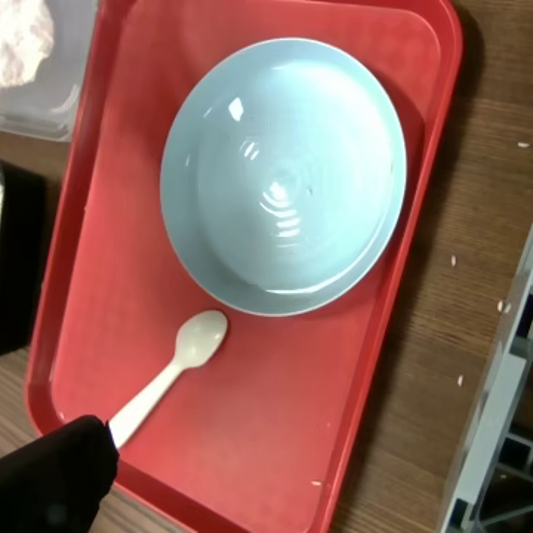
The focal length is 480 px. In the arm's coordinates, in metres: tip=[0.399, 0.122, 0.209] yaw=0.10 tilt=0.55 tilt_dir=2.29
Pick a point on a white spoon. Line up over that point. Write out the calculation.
White spoon: pixel (200, 335)
Spot straight below the gripper: (454, 326)
Offset right in the image: about -0.184 m
Offset up in the image: about -0.015 m
Image right, in the arm's axes = (cos(yaw), sin(yaw)) = (cos(0.10), sin(0.10)) = (0.995, 0.100)
Image up, in the arm's axes = (-sin(yaw), cos(yaw)) = (-0.100, 0.995)
Move = offset right * image right + offset up * image up = -0.184 * (0.995, 0.100) + (-0.015) * (-0.100, 0.995) = (-0.182, -0.033) m
Target = tip + move = (0.399, 0.122) + (-0.182, -0.033) = (0.217, 0.089) m
Length of the move = sqrt((-0.182)^2 + (-0.033)^2) = 0.185 m
Lined up to begin with (within 0.02 m)? 0.185 >= 0.02, so no
